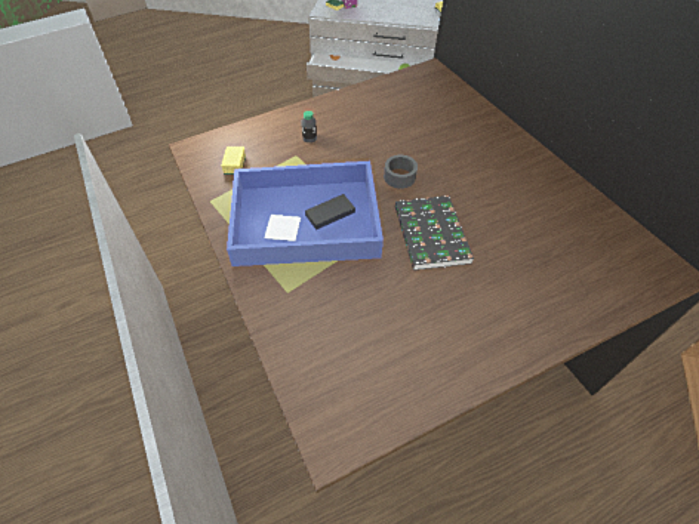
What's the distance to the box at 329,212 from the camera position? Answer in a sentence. From the look of it, the box at 329,212 is 134 centimetres from the camera.
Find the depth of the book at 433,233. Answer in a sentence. The range from the camera to the book at 433,233 is 130 centimetres.
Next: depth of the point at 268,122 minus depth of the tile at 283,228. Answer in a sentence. Along the optical axis, the point at 268,122 lies beyond the tile at 283,228 by 29 centimetres.
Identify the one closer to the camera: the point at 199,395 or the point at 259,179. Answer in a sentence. Measured from the camera, the closer of the point at 199,395 and the point at 259,179 is the point at 259,179.
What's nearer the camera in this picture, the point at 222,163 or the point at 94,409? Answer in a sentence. Comparing how far the point at 222,163 and the point at 94,409 are from the camera, the nearer is the point at 222,163.
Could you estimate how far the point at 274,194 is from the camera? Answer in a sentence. The point at 274,194 sits 141 centimetres from the camera.
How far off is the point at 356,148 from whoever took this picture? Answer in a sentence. In camera coordinates, the point at 356,148 has a depth of 154 centimetres.
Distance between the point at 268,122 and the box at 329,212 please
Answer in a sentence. A string stretched from the point at 268,122 to the box at 329,212 would measure 50 centimetres.
